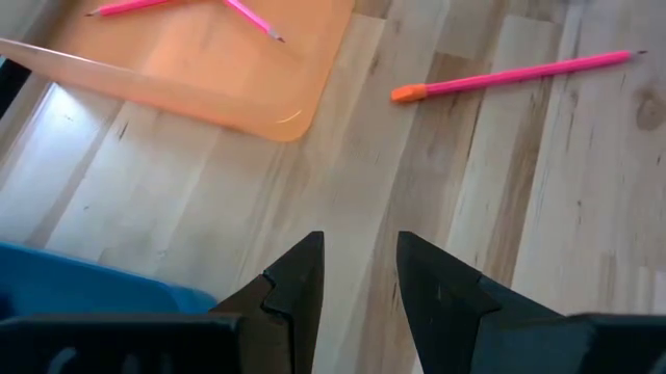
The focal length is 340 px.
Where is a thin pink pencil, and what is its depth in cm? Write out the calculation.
Location: (412, 92)
Opposite edges: (391, 96), (645, 50)
Size in pixels = √((645 − 391)² + (96 − 50)²) = 258 px
Physical size ≈ 18.9 cm
Depth = focal length × physical size / size in pixels = 340 × 18.9 / 258 = 24.9 cm
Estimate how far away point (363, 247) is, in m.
0.22
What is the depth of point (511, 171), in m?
0.23
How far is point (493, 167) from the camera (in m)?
0.23
